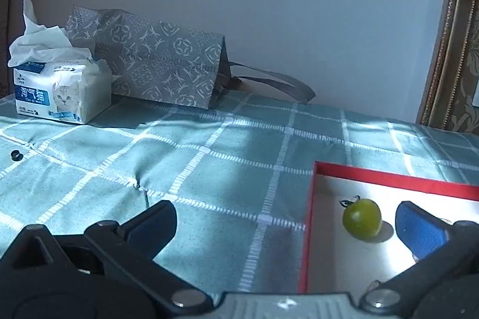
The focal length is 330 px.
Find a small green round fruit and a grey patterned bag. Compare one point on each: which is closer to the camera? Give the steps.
Small green round fruit: pixel (361, 217), depth ≈ 26.4 cm
Grey patterned bag: pixel (158, 62), depth ≈ 48.3 cm
Depths: 26.4 < 48.3
Answer: small green round fruit
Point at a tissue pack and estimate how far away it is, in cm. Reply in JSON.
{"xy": [56, 89], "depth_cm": 35.0}
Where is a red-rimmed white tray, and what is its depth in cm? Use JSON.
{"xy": [421, 184], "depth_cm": 33.2}
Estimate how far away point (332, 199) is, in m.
0.32
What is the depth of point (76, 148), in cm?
32.0
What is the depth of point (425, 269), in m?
0.07
